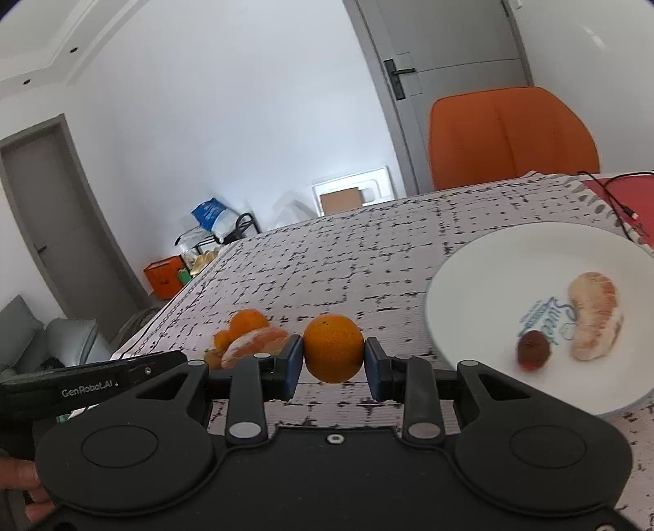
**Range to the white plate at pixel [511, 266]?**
around 0.240 meters

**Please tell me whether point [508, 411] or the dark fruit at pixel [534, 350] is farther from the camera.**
the dark fruit at pixel [534, 350]

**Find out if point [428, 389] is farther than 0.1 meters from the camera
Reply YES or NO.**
NO

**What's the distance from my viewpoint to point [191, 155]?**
around 1.846 meters

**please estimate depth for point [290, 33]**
around 1.315 meters

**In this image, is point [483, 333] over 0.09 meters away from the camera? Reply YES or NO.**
YES

